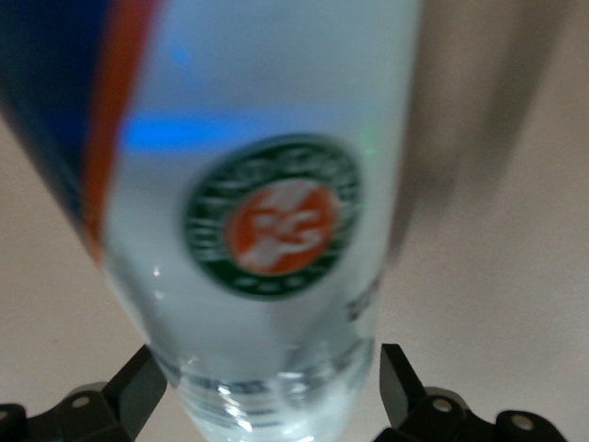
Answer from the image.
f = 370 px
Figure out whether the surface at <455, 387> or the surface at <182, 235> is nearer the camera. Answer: surface at <182, 235>
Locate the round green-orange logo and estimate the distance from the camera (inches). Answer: <267, 232>, 4.3 inches
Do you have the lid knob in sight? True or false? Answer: False.
